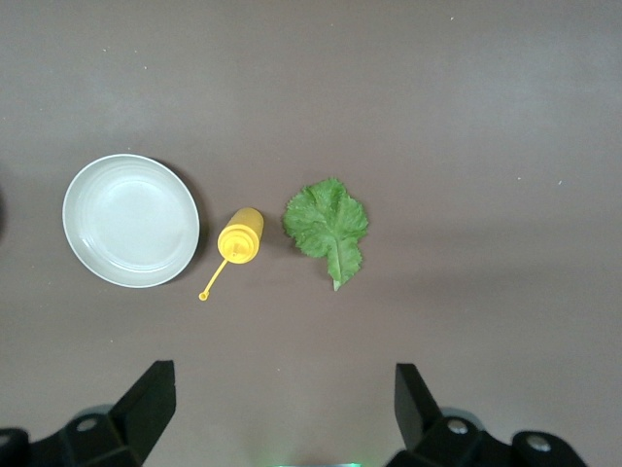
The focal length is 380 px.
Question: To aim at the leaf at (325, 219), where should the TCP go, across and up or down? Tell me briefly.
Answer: Approximately 1.2 inches right and 1.5 inches up.

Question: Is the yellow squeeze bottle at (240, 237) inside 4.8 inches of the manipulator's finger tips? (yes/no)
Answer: No.

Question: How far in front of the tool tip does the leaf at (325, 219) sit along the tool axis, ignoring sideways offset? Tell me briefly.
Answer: I'd say 15.3 inches.

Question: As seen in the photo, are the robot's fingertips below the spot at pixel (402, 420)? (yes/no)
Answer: No.

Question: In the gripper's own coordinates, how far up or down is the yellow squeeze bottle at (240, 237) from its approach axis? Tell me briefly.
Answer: It's 1.0 inches up in the gripper's frame.

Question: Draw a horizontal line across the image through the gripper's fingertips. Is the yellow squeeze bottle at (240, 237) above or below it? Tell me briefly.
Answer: In the image, the yellow squeeze bottle at (240, 237) is above the gripper's fingertips.

